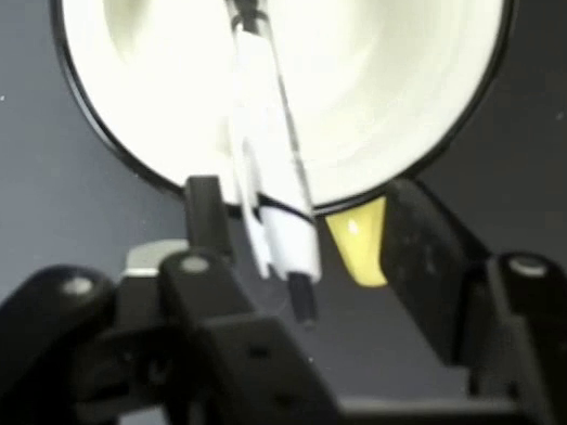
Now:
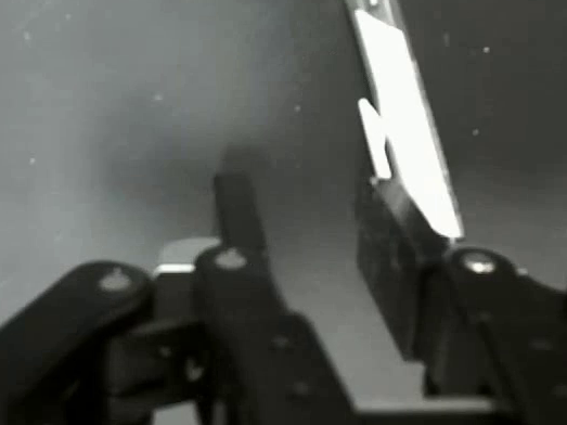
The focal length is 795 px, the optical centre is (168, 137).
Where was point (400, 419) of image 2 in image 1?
on the gripper
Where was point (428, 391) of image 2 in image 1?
on the gripper
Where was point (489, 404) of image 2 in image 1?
on the gripper
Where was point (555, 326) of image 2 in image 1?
on the gripper
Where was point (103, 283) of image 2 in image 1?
on the gripper
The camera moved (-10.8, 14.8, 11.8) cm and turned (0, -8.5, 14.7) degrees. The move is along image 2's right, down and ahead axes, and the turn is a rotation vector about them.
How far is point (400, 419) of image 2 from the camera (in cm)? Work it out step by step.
In image 1: it moves with the camera, so can't triangulate
Depth ≈ 9.4 cm
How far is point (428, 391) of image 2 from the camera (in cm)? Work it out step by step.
In image 1: it moves with the camera, so can't triangulate
Depth ≈ 13.6 cm
